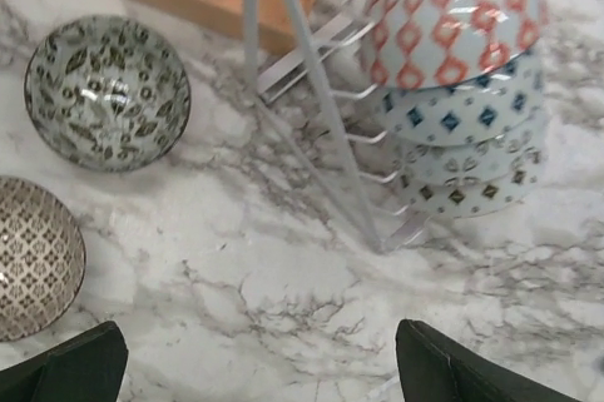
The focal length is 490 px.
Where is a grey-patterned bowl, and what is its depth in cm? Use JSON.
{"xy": [105, 84], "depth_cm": 40.1}
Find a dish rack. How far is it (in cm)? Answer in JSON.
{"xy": [406, 232], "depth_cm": 46.4}
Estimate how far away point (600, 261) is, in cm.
51.3
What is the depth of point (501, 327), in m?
0.48
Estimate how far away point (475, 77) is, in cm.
28.7
